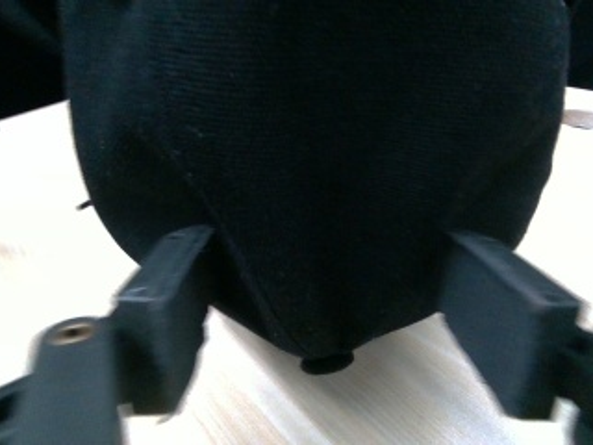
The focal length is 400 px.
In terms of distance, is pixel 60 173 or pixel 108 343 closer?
pixel 108 343

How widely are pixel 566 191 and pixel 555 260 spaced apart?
83mm

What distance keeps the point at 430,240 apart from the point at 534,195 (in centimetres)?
3.3

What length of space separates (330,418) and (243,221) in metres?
0.128

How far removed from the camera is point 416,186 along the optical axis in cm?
8.6

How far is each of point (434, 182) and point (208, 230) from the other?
5.0cm

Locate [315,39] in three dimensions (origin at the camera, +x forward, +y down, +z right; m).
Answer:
(0.073, -0.033, 0.003)

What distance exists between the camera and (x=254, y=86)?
7.0cm

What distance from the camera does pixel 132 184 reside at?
0.310 ft

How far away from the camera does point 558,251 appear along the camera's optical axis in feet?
0.823

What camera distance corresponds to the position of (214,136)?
0.080m

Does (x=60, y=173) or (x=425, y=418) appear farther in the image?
(x=60, y=173)

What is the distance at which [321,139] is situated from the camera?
0.093 m

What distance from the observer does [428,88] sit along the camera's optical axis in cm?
7.7

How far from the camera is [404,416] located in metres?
0.176

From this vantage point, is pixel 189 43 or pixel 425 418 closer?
pixel 189 43

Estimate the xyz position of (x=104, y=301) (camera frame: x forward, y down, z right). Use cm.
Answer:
(24.6, 4.9, -11.9)
